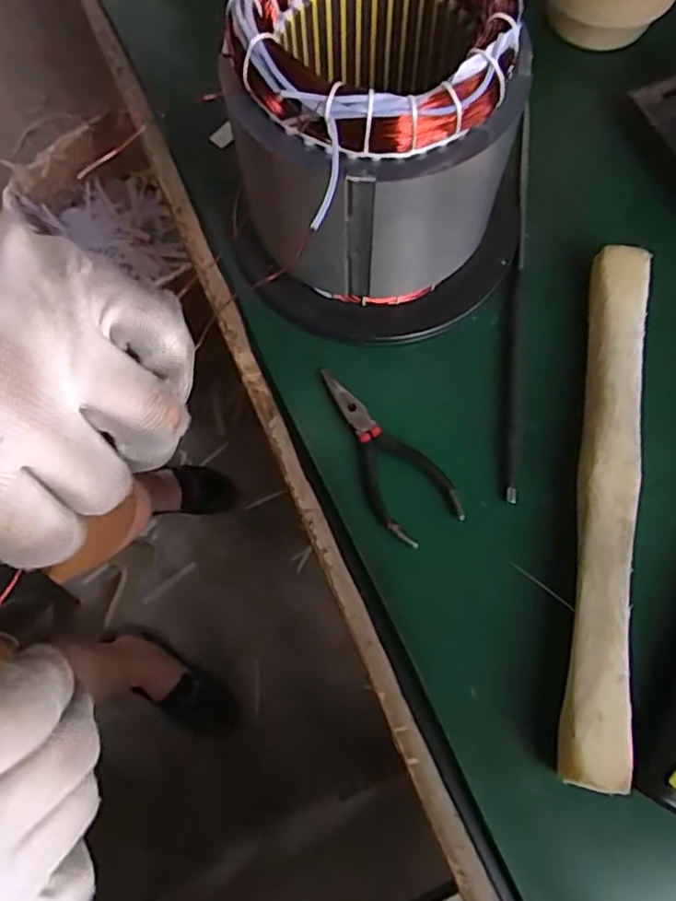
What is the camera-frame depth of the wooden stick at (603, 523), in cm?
36.7
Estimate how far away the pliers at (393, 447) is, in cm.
39.6
